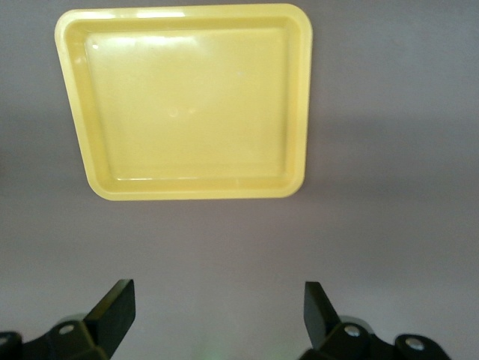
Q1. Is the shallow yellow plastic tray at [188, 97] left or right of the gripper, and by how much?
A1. left: 6.4 centimeters

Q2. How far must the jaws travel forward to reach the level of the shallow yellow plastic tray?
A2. ~28.2 centimeters

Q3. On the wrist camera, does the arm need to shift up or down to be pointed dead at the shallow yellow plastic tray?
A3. up

